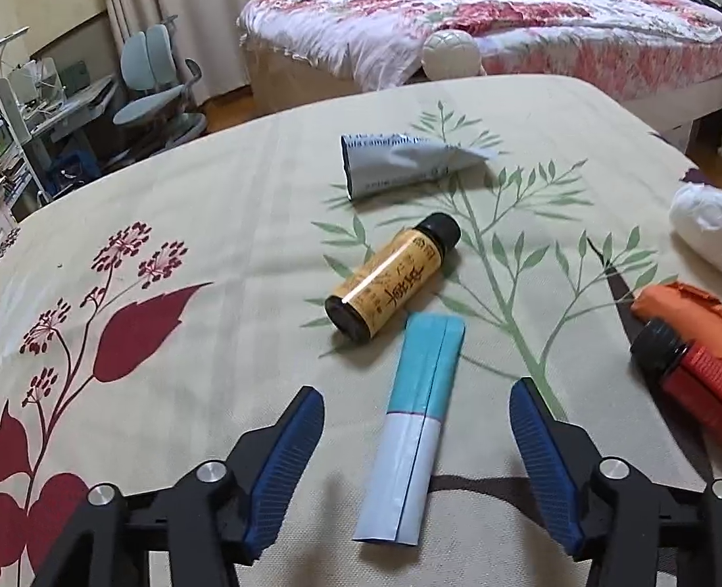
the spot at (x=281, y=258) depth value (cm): 21.5
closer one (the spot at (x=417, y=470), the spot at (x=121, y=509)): spot at (x=121, y=509)
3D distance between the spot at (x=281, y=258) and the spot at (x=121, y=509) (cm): 16.3
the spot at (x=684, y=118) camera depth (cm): 97.3
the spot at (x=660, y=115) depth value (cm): 89.7
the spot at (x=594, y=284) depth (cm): 16.3
